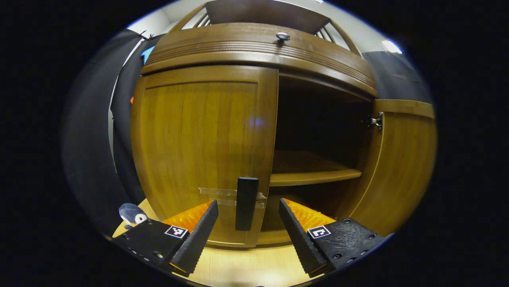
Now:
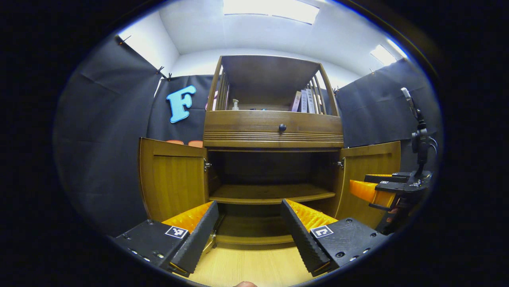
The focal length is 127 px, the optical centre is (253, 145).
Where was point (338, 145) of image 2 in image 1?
[371, 91]
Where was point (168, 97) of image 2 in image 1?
[143, 53]
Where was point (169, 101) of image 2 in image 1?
[143, 56]
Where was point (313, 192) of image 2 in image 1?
[328, 166]
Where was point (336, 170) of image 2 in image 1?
[367, 133]
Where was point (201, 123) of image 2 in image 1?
hidden
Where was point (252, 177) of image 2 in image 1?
hidden
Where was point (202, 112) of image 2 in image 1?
hidden
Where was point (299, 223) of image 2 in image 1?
on the gripper
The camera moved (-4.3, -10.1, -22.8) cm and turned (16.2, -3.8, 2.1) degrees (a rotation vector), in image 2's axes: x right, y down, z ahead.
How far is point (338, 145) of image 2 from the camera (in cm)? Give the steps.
Same point in image 1: (371, 91)
Lens distortion: too large to triangulate
Estimated depth ≈ 42.0 cm
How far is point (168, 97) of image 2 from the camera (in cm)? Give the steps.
Same point in image 1: (143, 53)
Lens distortion: too large to triangulate
Estimated depth ≈ 81.0 cm
